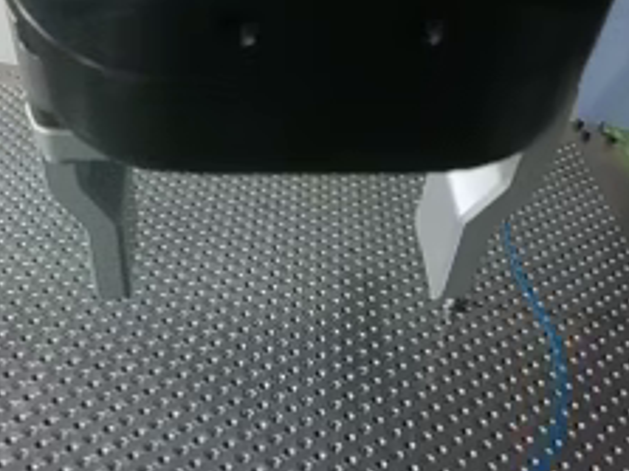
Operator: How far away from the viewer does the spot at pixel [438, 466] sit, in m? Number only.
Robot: 0.568
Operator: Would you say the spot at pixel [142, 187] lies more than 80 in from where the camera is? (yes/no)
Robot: no
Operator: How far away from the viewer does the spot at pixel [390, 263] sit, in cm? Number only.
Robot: 76.3
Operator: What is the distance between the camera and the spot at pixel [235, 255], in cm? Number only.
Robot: 74.3
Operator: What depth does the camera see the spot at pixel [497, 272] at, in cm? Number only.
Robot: 77.3
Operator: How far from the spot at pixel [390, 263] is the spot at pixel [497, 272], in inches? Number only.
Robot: 3.7
